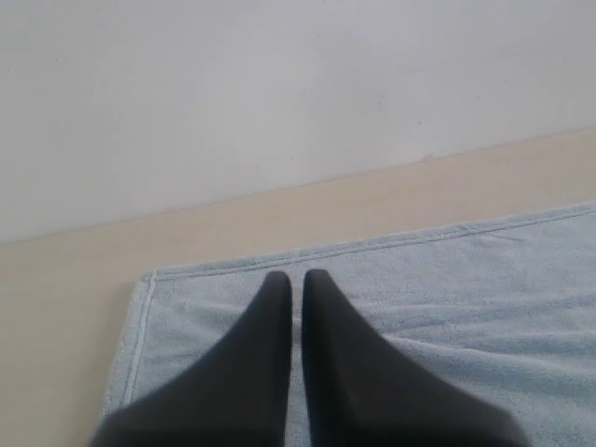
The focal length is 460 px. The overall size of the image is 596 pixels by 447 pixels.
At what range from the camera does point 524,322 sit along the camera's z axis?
390mm

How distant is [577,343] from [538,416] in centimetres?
8.6

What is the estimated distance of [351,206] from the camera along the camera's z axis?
0.621 metres

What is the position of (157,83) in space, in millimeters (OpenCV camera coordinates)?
(-179, -154, 595)

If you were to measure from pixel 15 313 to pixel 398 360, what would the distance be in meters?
0.535

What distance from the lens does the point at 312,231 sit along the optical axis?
57.2cm

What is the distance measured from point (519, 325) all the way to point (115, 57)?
1.741 ft

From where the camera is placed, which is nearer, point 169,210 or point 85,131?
point 85,131

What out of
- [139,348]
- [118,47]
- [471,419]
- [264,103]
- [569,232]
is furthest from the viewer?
[264,103]

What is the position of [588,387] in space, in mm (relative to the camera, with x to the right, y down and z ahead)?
(206, 131, 326)

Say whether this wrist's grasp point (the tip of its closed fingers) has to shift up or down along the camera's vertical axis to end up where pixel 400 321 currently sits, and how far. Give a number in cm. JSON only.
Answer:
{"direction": "down", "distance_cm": 7.3}

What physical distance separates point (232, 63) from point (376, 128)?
0.769 feet

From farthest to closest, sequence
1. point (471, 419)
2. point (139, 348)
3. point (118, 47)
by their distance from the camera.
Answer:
point (118, 47) > point (139, 348) > point (471, 419)

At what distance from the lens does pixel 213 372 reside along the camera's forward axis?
0.227 ft

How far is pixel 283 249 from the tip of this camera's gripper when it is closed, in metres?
0.426

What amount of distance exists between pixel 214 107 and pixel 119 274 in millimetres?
249

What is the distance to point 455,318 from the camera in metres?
0.402

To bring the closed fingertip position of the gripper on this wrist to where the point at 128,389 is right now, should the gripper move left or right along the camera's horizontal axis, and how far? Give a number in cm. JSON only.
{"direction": "left", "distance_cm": 13.8}

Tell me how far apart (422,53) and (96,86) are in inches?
17.34

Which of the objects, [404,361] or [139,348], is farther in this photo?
[139,348]

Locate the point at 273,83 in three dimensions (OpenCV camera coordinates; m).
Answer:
(-0.031, -0.163, 0.628)

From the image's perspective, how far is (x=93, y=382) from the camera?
39.1cm

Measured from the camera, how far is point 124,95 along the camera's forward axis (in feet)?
1.947

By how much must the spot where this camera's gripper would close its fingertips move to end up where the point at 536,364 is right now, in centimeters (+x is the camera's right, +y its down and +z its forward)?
(17.9, 8.9, 22.7)

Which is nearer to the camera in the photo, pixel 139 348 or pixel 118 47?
pixel 139 348

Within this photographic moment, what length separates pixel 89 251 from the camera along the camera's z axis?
0.598 meters

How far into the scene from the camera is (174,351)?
41.2cm
